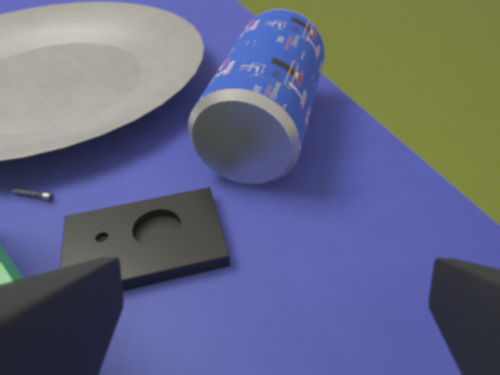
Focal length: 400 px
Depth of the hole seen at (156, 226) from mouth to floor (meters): 0.006
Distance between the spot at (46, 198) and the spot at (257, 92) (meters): 0.142
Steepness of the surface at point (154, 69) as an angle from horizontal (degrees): 16
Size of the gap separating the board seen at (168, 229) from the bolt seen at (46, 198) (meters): 0.025
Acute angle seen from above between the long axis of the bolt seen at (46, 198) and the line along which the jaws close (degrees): 13
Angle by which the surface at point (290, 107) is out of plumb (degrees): 39
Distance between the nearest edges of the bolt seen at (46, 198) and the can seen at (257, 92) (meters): 0.090
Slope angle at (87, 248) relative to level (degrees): 0
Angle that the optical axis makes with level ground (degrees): 44
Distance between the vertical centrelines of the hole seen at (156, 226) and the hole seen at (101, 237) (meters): 0.029
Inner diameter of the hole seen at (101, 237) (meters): 0.007
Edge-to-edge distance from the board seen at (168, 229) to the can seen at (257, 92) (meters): 0.012
